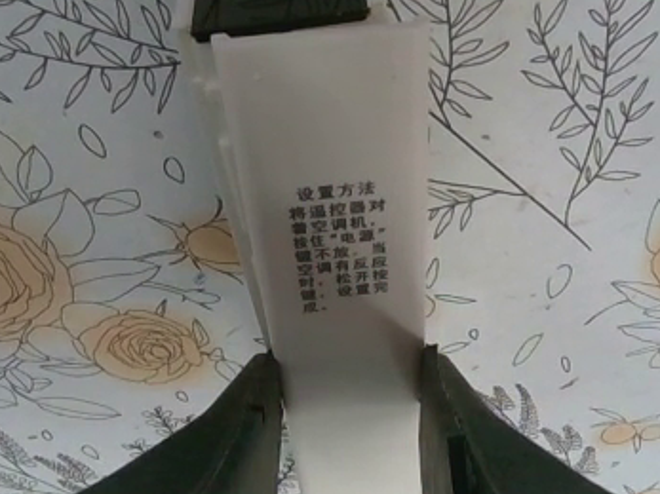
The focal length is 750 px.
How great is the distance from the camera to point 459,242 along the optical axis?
0.161m

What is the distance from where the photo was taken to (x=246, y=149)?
110 millimetres

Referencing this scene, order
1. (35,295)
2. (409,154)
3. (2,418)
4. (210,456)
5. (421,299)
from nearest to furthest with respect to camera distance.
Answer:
(210,456), (409,154), (421,299), (35,295), (2,418)

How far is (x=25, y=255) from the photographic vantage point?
0.514 feet

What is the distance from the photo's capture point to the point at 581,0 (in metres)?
0.125

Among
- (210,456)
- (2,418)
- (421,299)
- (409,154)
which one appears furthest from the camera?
(2,418)

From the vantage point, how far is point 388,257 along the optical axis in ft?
0.414

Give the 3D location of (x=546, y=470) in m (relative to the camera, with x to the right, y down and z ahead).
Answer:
(0.025, 0.026, 0.085)

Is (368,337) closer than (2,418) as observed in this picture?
Yes

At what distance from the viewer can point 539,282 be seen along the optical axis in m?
0.171

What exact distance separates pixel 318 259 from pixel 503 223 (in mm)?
51

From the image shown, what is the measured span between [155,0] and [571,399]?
0.151 m

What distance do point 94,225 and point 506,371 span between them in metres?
0.109

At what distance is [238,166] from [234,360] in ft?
0.271

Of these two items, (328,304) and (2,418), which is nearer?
(328,304)

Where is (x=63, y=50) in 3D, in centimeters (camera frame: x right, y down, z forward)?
(-4.4, -3.3, 12.6)

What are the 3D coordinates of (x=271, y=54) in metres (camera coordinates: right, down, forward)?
(-0.008, -0.025, 0.100)

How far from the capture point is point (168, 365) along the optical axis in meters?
0.184

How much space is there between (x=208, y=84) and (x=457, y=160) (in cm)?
5.8

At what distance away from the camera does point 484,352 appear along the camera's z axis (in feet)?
0.615

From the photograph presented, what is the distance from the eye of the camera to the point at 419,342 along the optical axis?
142 millimetres

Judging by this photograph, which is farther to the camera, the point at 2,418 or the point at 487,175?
the point at 2,418

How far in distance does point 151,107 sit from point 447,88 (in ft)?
0.174
